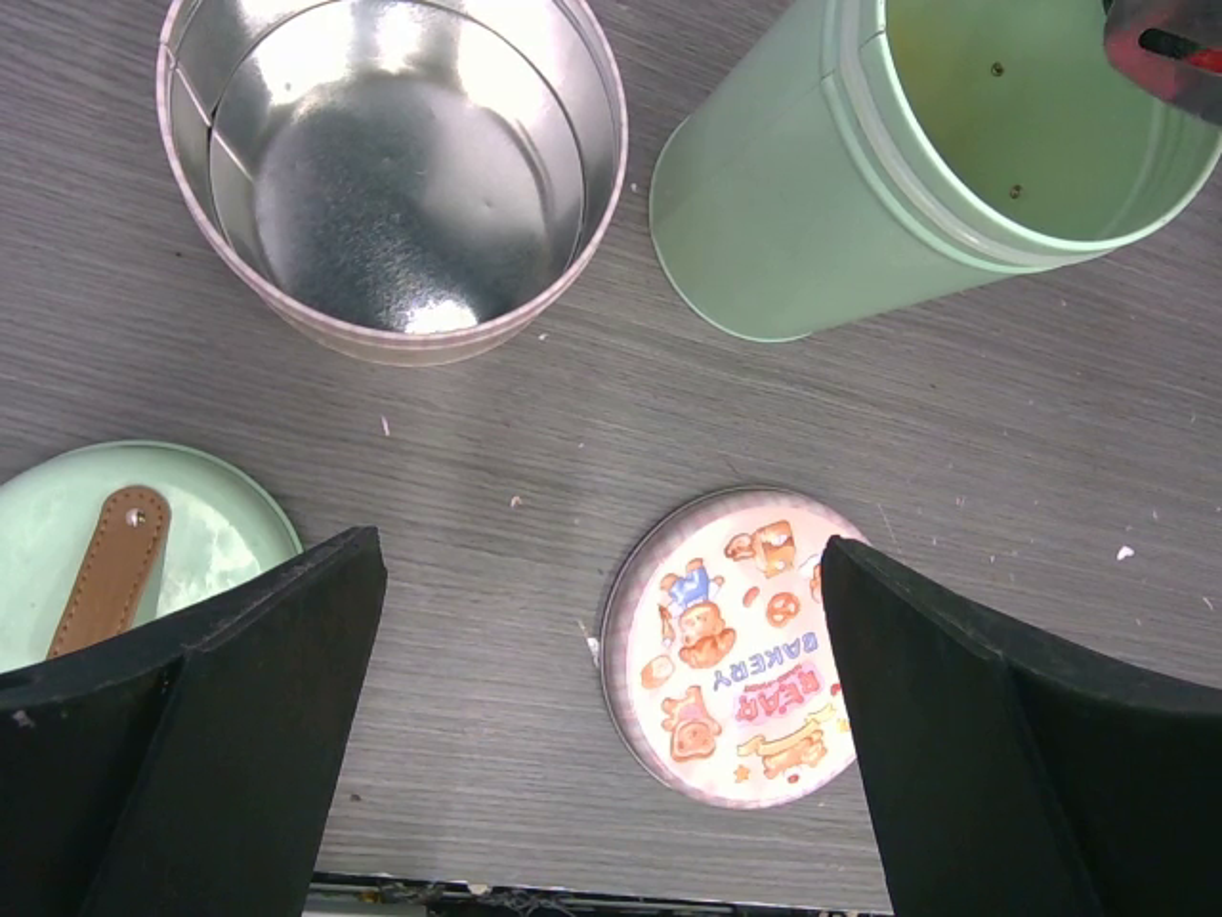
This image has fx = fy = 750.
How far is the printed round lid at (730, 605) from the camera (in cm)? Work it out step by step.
True size ~ 12.9 cm
Opposite edges: (724, 805), (735, 490)
Apparent size = sqrt((735 - 724)**2 + (805 - 490)**2) = 315 px
Distance = focal length * true size / apparent size = 750 * 12.9 / 315 = 30.7 cm
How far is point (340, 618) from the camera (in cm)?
12.5
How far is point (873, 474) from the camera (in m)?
0.337
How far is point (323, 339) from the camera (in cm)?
26.3
